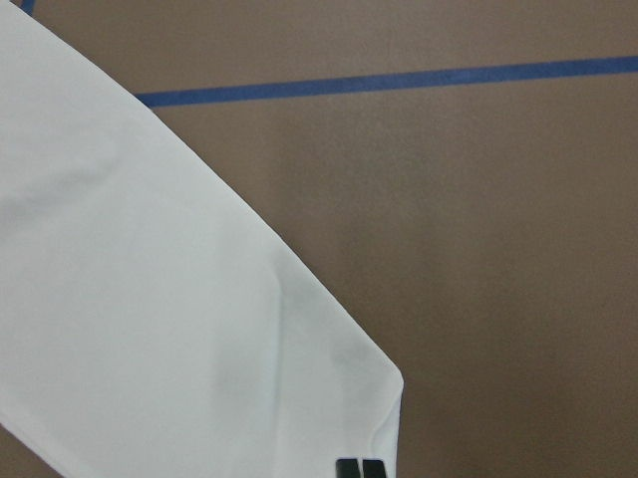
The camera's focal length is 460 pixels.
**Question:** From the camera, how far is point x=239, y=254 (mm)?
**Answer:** 243

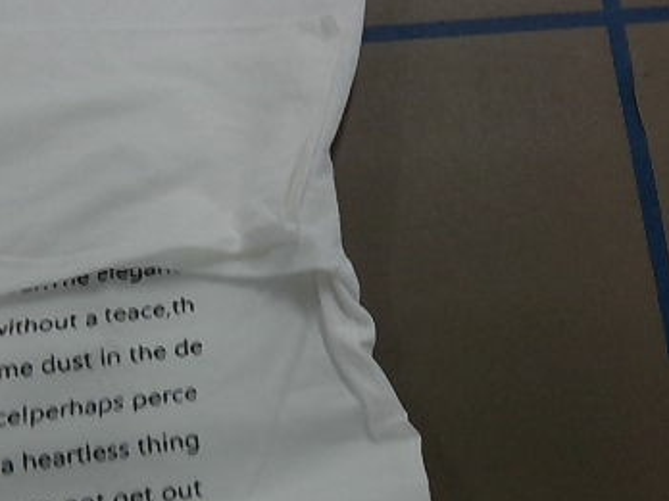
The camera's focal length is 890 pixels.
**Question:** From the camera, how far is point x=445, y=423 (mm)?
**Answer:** 380

